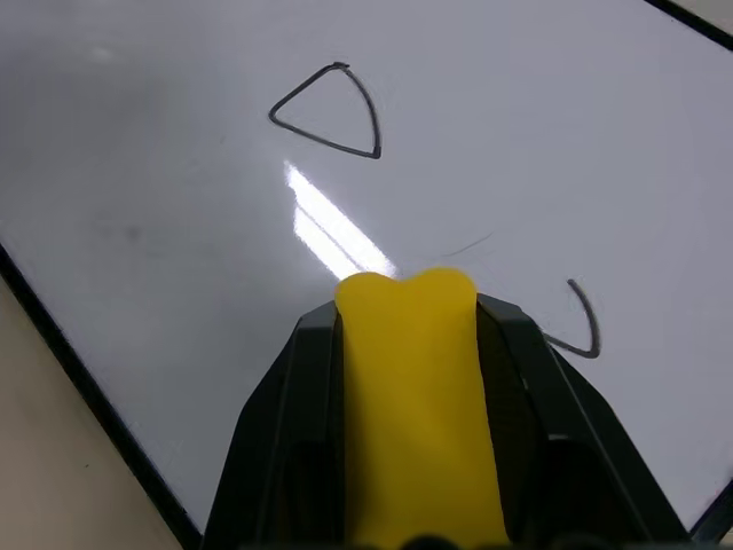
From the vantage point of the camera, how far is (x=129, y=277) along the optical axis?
0.504 feet

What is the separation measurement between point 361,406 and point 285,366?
0.058 ft

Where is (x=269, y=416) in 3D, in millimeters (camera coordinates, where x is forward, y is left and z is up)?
(66, 13, -21)

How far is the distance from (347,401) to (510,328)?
0.032 meters

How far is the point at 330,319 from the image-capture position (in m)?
0.086

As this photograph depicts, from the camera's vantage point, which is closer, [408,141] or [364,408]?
[364,408]

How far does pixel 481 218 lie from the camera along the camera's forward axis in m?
0.158

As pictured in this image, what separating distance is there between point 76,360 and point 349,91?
136 millimetres

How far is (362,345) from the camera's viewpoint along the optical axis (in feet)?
0.292

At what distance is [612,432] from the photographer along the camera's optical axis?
6.3 centimetres

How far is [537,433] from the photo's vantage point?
0.062 metres

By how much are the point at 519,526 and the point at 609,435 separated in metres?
0.019

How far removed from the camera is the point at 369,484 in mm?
77

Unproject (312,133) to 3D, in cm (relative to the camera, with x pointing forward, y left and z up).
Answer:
(17.2, 1.9, 5.4)

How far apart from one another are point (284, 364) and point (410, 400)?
0.025m

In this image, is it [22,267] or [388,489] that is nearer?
[388,489]

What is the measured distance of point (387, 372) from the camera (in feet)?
0.283

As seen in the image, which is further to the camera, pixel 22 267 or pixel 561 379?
pixel 22 267

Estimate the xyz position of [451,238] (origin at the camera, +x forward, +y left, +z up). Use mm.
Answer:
(155, -31, 12)

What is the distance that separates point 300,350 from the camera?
0.076m
